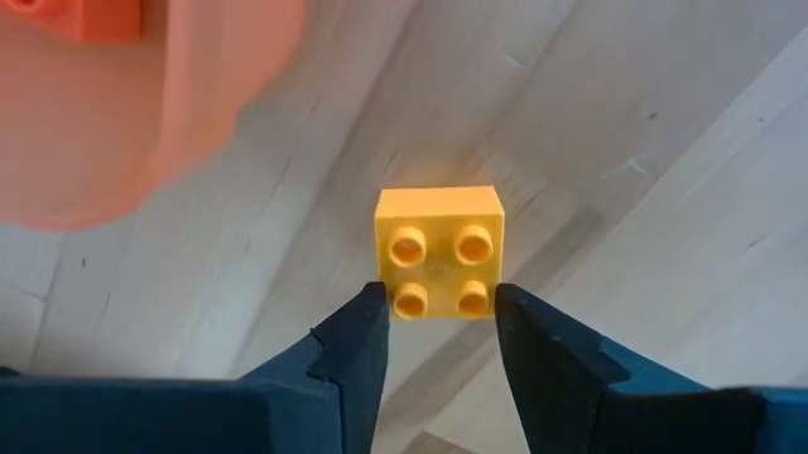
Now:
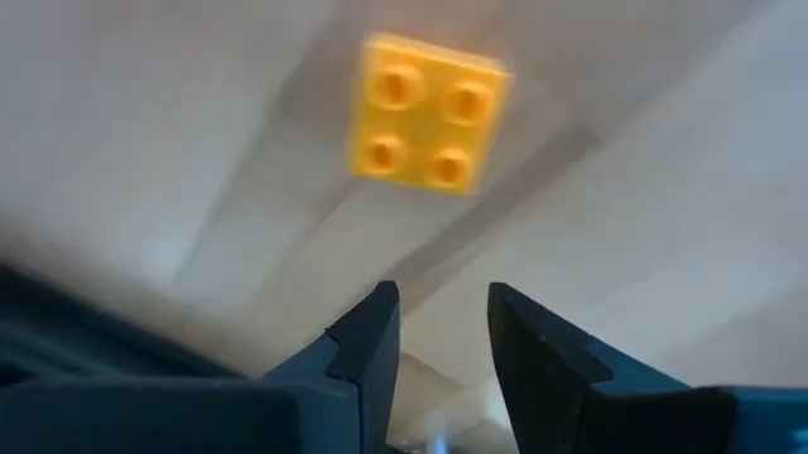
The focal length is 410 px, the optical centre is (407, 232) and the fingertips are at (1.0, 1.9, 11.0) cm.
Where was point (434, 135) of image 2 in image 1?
[453, 275]
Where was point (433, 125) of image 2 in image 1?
[450, 268]
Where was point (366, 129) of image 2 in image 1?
[393, 282]
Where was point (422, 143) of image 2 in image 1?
[443, 285]
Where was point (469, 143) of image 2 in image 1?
[484, 274]
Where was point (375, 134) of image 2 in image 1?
[403, 287]
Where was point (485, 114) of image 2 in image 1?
[494, 251]
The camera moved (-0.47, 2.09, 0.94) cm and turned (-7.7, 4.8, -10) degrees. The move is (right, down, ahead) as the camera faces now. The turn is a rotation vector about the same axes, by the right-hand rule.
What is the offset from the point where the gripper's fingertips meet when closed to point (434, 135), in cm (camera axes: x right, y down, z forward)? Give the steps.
In image 1: (453, 275)
Lens distortion: small
Corrected for the turn = (453, 275) rotated by (7.7, -4.8, 10) degrees = (415, 224)
Parallax in y = 224 - 135 = 89 px
Pixels from centre = 224 - 232 = -8 px
Depth = (focal length * move down - pixels from centre * move ahead) / parallax = (410 * 2.09 - (-8) * 0.94) / 89 = (856.9 - (-7.52)) / 89 = 864.42 / 89 = 9.7 cm
Right of the camera = (x - centre x) * depth / focal length = (434 - 407) * 9.7 / 410 = 0.6 cm
Down from the camera = (y - centre y) * depth / focal length = (135 - 232) * 9.7 / 410 = -2.3 cm
Offset = (right, down, depth) - fingertips = (0.6, -2.3, 9.7) - (1.0, 1.9, 11.0) = (-0.4, -4.2, -1.3) cm
Between the fingers? no
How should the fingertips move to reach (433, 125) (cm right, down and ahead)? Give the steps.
In image 1: (450, 268)
Lens distortion: small
Corrected for the turn = (450, 268) rotated by (7.7, -4.8, 10) degrees = (413, 217)
Parallax in y = 217 - 125 = 92 px
Pixels from centre = 217 - 232 = -15 px
Depth = (focal length * move down - pixels from centre * move ahead) / parallax = (410 * 2.09 - (-15) * 0.94) / 92 = (856.9 - (-14.1)) / 92 = 871 / 92 = 9.5 cm
Right of the camera = (x - centre x) * depth / focal length = (433 - 407) * 9.5 / 410 = 0.6 cm
Down from the camera = (y - centre y) * depth / focal length = (125 - 232) * 9.5 / 410 = -2.5 cm
Offset = (right, down, depth) - fingertips = (0.6, -2.5, 9.5) - (1.0, 1.9, 11.0) = (-0.4, -4.4, -1.5) cm
Between the fingers? no
